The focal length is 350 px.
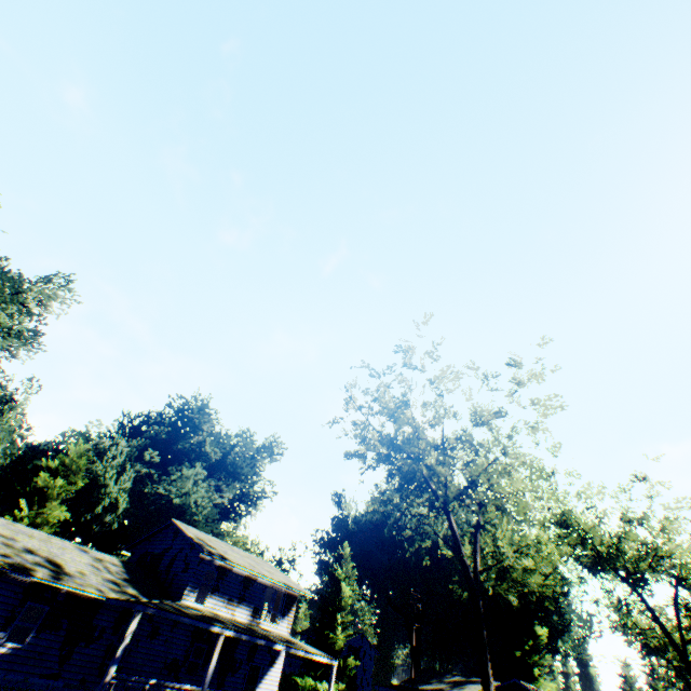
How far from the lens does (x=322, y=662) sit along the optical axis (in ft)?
151

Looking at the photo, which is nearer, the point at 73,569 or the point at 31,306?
the point at 73,569

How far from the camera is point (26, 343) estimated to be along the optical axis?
34.8 meters

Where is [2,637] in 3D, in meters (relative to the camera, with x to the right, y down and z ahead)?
(-15.64, 13.33, 15.77)

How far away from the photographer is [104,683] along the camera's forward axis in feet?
46.9

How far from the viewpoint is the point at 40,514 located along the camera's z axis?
3016 centimetres

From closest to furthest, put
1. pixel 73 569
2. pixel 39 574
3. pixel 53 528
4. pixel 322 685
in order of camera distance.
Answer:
pixel 39 574, pixel 73 569, pixel 53 528, pixel 322 685

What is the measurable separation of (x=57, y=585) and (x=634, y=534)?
164 ft

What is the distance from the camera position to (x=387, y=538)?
63906mm

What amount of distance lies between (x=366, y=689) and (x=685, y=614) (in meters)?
51.9

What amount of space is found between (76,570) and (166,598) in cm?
587

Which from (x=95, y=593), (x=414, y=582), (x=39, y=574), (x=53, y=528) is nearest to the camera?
(x=39, y=574)

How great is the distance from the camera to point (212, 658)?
1784 cm

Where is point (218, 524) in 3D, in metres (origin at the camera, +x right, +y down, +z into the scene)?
(-14.54, 20.48, 39.59)

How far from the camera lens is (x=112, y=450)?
39.9 meters

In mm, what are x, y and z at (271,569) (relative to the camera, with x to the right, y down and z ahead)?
(-6375, 19311, 29781)

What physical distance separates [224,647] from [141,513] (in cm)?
2615

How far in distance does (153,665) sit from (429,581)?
54898 mm

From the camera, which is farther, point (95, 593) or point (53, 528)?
point (53, 528)

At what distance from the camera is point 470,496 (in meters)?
24.7

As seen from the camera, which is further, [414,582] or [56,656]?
[414,582]

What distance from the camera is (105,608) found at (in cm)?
1888

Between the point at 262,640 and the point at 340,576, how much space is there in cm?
3540
